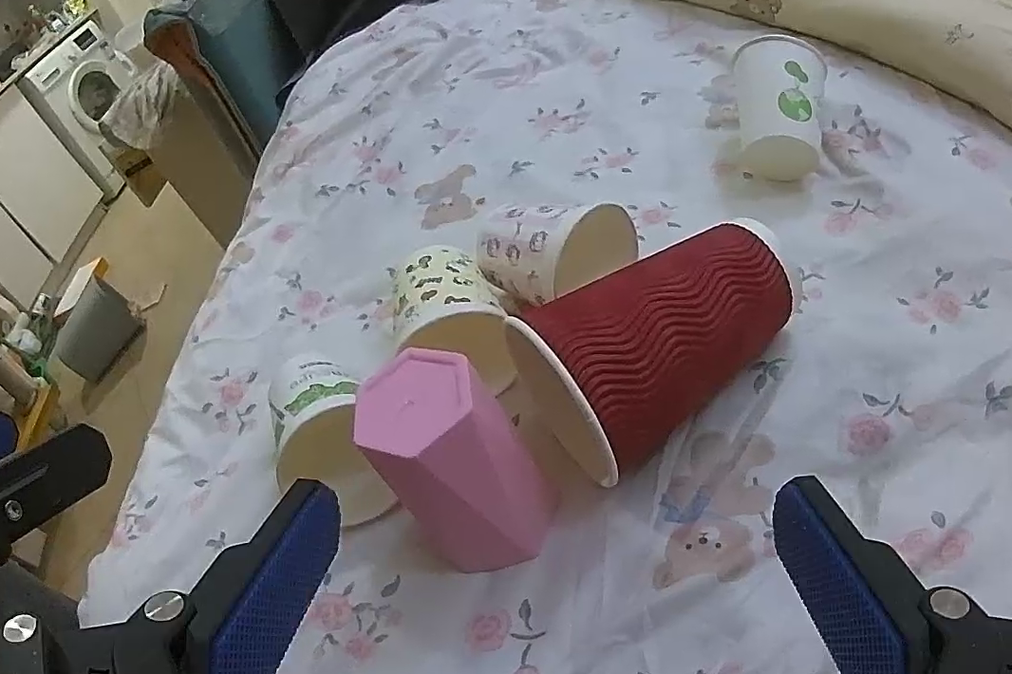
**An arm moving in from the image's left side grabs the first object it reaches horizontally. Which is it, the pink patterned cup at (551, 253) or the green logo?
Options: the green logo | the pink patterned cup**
the pink patterned cup

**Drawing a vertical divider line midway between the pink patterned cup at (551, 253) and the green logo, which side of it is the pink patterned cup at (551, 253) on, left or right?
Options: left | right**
left

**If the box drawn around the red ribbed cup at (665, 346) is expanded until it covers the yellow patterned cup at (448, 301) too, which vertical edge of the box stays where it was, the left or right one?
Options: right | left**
right

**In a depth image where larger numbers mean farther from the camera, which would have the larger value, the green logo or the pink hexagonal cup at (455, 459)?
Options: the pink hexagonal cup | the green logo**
the green logo

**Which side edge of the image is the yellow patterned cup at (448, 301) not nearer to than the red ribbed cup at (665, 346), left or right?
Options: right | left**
right

